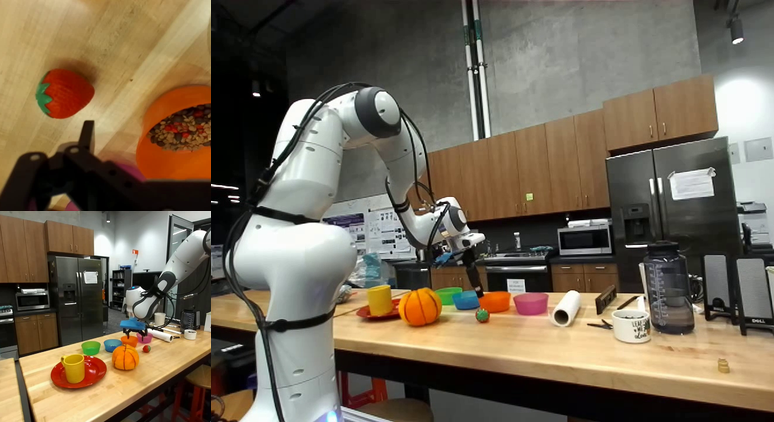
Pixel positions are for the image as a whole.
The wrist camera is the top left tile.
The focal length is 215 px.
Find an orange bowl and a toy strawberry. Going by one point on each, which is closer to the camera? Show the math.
Orange bowl: pixel (176, 164), depth ≈ 26.0 cm
Toy strawberry: pixel (67, 93), depth ≈ 17.8 cm
Comparison: 17.8 < 26.0
Closer to the camera: toy strawberry
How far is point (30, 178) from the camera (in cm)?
9.0
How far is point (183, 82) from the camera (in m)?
0.21
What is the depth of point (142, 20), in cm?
18.1
